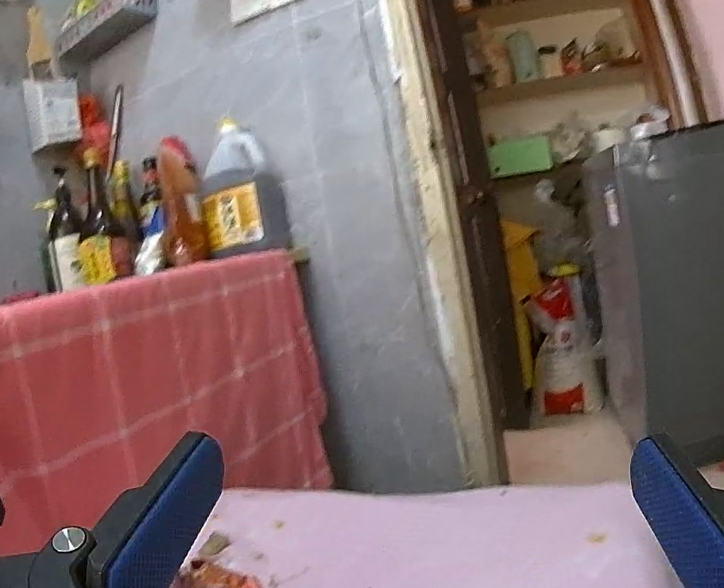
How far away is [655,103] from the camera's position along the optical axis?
162.6cm

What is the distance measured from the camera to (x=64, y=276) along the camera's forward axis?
2.572 ft

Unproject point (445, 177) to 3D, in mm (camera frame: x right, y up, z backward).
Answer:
(133, 189, -771)

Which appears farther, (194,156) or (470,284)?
(194,156)

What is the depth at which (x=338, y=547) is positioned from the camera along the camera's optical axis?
1.159 feet

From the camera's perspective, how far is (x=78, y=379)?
391mm

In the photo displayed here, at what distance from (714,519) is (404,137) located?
75.2cm

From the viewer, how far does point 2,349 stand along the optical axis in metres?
0.32

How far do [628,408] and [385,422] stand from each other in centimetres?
78.7

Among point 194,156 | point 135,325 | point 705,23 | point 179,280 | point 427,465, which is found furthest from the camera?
point 705,23

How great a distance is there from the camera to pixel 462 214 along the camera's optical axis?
83.3 cm

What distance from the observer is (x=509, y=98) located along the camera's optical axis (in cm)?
186.2

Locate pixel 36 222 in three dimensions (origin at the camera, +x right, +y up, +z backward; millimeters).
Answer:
(-678, 143, -839)

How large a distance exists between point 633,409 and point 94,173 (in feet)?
4.50

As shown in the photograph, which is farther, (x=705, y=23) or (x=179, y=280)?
(x=705, y=23)

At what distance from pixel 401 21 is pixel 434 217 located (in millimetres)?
345

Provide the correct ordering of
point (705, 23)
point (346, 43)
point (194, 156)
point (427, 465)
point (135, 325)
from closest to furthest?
point (135, 325)
point (346, 43)
point (427, 465)
point (194, 156)
point (705, 23)

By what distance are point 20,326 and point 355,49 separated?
26.12 inches

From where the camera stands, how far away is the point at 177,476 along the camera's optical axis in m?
0.09

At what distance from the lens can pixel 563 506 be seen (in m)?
0.33

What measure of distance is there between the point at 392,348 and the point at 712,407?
0.82m

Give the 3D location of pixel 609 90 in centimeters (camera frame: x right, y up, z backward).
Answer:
(101.0, 85.5, -171.9)

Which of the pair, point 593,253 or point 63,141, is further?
point 593,253
